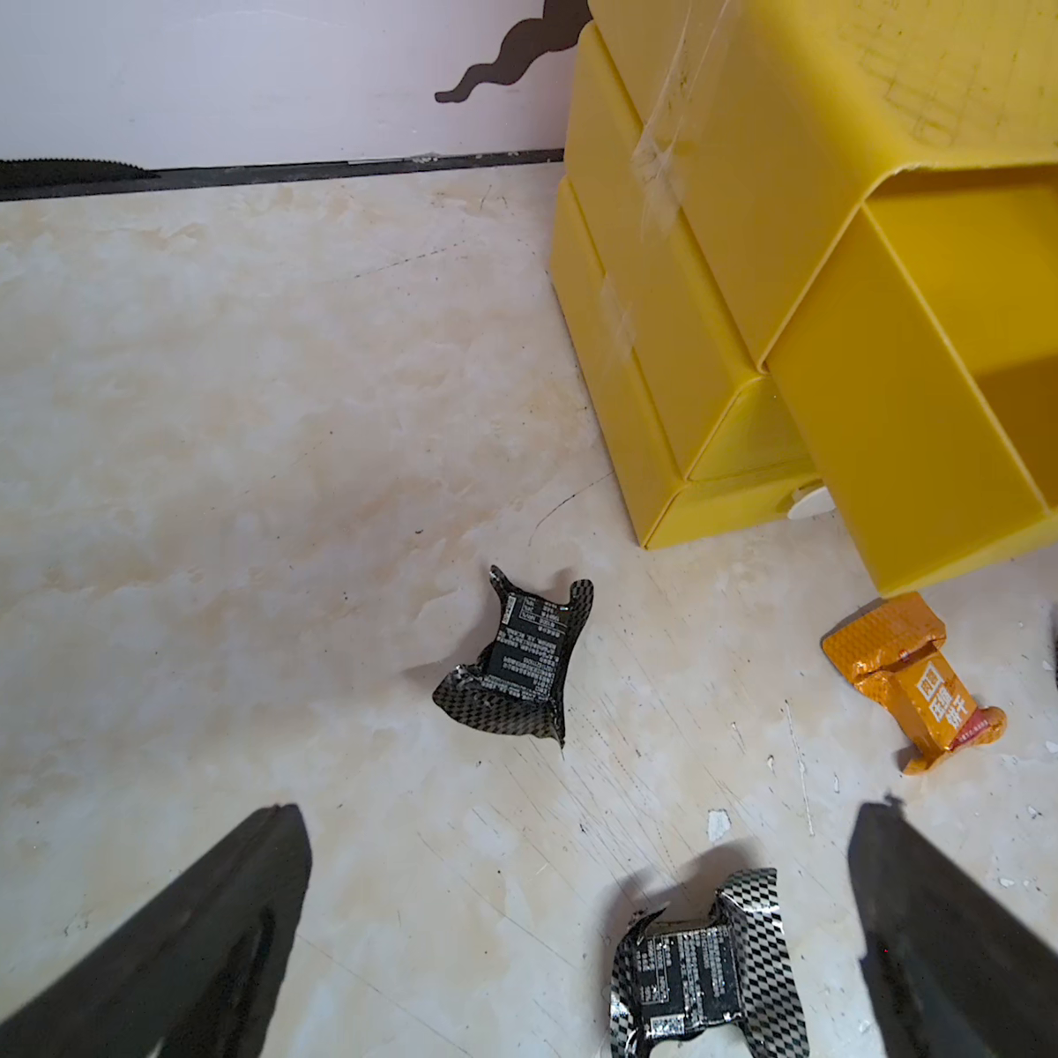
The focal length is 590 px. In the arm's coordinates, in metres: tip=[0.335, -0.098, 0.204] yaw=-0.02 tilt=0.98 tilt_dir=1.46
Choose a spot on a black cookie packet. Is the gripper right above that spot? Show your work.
Black cookie packet: pixel (502, 696)
Where the gripper would land: (507, 850)
Gap right in the image ≈ -0.006 m
Gap up in the image ≈ 0.059 m
Image right, in the arm's axes = (cos(yaw), sin(yaw)) = (cos(-0.02), sin(-0.02)) = (1.000, -0.020)
Image up, in the arm's axes = (-sin(yaw), cos(yaw)) = (0.020, 1.000)
Move = gap right × image right + gap up × image up = -0.006 × (1.000, -0.020) + 0.059 × (0.020, 1.000) = (-0.005, 0.059) m
Goal = tip + move = (0.335, -0.098) + (-0.005, 0.059) = (0.330, -0.039) m
Distance to move = √((-0.005)² + 0.059²) = 0.059 m
Lined up (within 0.02 m)? 0.059 ≥ 0.02, so no
